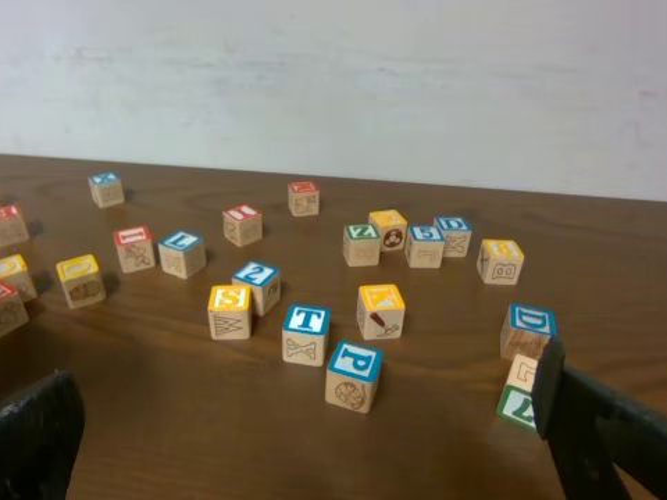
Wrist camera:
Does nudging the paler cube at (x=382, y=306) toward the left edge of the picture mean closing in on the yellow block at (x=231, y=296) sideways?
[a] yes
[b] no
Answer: a
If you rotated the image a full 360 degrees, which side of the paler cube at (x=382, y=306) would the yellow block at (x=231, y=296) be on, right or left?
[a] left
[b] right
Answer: a
